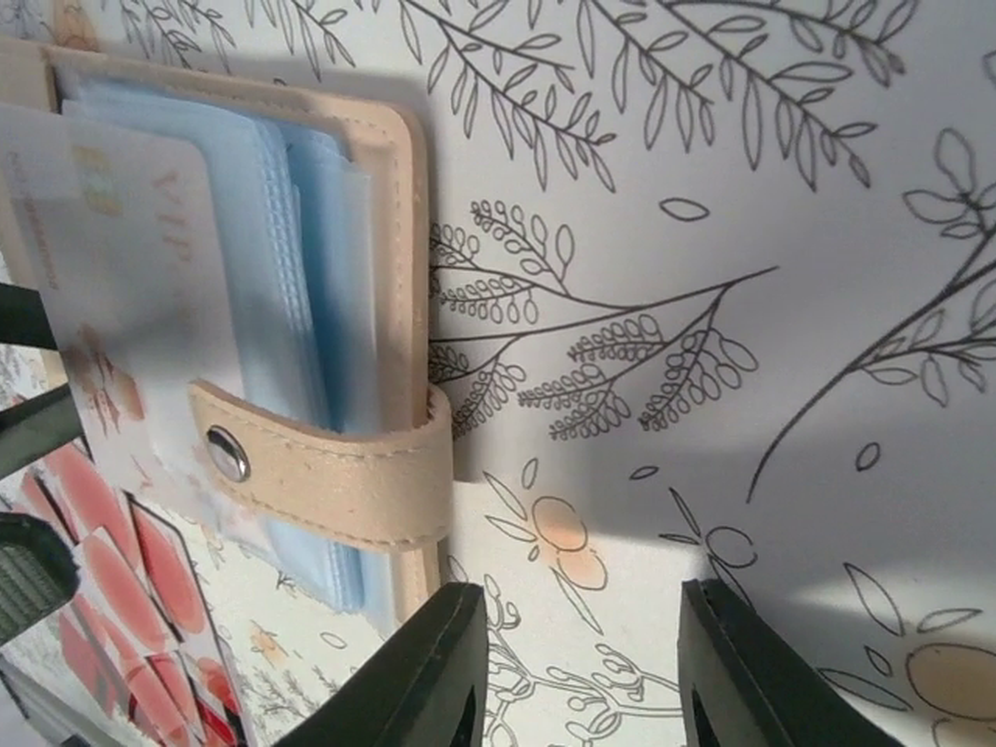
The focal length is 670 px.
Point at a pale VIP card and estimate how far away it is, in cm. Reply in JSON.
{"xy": [106, 182], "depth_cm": 11.4}
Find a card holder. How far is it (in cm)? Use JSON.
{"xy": [358, 489], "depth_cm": 9.5}
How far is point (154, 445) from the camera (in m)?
0.144
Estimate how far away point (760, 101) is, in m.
0.065
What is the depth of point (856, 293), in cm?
6.7
